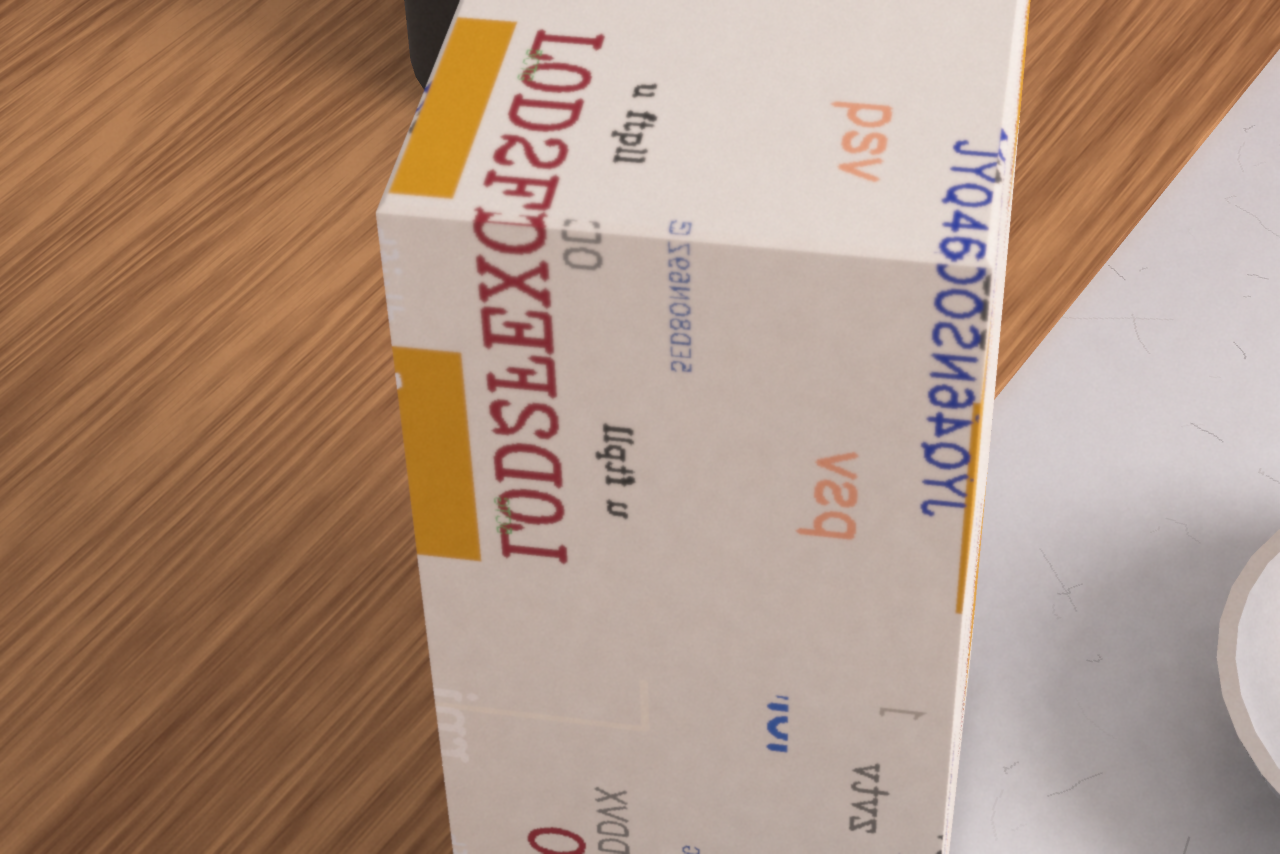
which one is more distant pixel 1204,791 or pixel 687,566 Farther: pixel 1204,791
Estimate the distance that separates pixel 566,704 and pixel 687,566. About 1.2 inches.
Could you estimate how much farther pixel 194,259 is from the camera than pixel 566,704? Just about 8.4 inches.
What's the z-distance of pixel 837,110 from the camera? Looks like 11.2 inches.
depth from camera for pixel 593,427 Estimated at 11.4 inches.
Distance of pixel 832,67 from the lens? Roughly 11.4 inches.
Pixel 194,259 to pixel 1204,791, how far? Estimated: 9.2 inches.
